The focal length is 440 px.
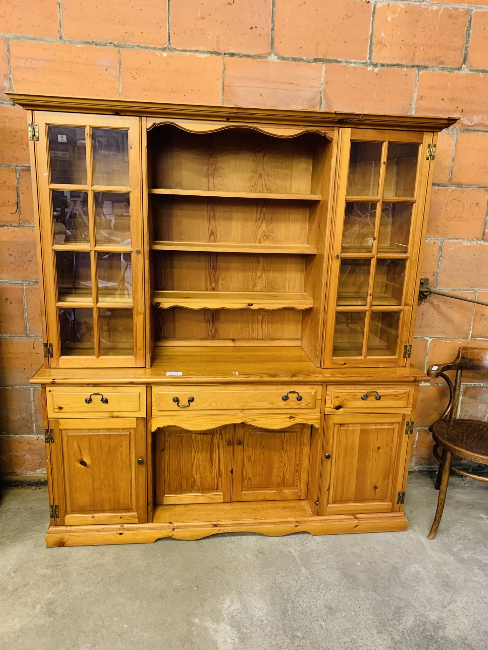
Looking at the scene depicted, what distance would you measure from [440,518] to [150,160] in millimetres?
2312

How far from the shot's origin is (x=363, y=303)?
7.15 feet

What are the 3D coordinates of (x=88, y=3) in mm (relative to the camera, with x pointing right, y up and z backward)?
(-759, 1568, -2150)

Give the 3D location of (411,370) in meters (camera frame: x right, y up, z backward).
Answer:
(0.85, -0.23, -2.23)

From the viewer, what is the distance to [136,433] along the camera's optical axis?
2.11 metres

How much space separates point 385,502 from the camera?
2328mm

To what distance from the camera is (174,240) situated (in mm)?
2363

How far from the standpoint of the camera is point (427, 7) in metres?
2.33

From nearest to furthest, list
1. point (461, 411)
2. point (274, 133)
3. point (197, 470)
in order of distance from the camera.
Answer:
1. point (274, 133)
2. point (197, 470)
3. point (461, 411)

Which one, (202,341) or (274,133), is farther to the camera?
(202,341)

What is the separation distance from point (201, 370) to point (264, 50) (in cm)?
168

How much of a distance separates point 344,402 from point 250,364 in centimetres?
50

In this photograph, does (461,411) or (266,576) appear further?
(461,411)

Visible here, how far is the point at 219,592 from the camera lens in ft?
6.29

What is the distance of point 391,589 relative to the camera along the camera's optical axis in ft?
6.46

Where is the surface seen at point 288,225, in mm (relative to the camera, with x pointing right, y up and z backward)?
(243, 549, -2424)

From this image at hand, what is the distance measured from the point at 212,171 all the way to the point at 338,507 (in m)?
1.88

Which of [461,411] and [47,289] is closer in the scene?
[47,289]

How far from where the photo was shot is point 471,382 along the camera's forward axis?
9.16 ft

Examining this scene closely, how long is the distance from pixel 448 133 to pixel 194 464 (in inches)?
90.9

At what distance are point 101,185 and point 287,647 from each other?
203 centimetres

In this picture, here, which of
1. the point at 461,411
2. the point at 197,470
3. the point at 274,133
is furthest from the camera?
the point at 461,411

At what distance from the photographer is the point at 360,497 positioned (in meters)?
2.31
